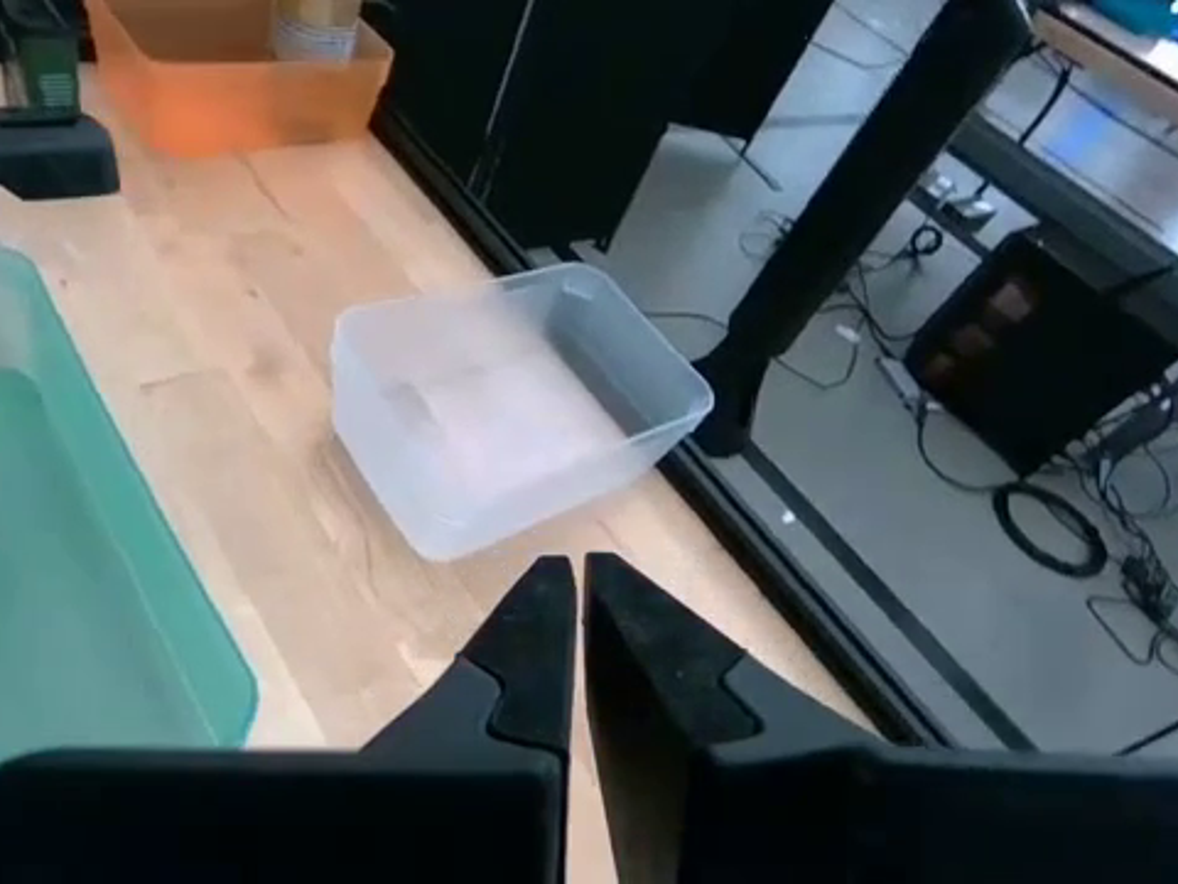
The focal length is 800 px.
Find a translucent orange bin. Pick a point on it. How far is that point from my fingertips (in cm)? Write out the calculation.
Where the fingertips would meet: at (575, 580), depth ≈ 10.9 cm
Translucent orange bin: at (207, 96), depth ≈ 51.7 cm
Ahead = object depth − fingertip depth = 51.7 − 10.9 = 40.8 cm
Right of the fingertips ≈ -20.1 cm
Down from the fingertips ≈ -24.6 cm
Total distance = √(ahead² + right² + down²) = √(40.8² + (-20.1)² + (-24.6)²) = 51.7 cm
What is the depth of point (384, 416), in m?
0.376
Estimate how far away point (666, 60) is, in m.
1.768
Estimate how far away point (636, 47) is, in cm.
169.0
